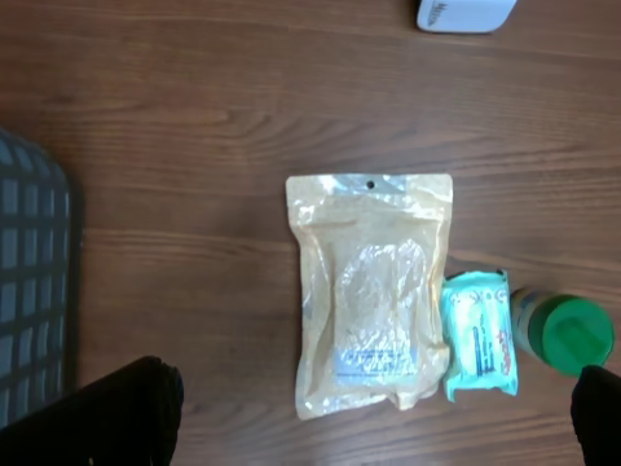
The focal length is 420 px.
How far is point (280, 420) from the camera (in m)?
0.415
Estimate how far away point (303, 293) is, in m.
0.392
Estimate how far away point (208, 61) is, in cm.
41.0
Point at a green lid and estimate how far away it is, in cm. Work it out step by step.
Pixel: (578, 330)
Edge pixels: (561, 371), (594, 303)
Size in pixels = √((594 − 561)² + (371 − 303)²) = 76 px
True size ≈ 6.4 cm
Distance = focal length × true size / size in pixels = 420 × 6.4 / 76 = 35.4 cm
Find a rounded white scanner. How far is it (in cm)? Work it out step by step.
Pixel: (435, 18)
Edge pixels: (418, 16), (507, 16)
Size in pixels = 507 − 418 = 89 px
True size ≈ 8.7 cm
Distance = focal length × true size / size in pixels = 420 × 8.7 / 89 = 41.1 cm
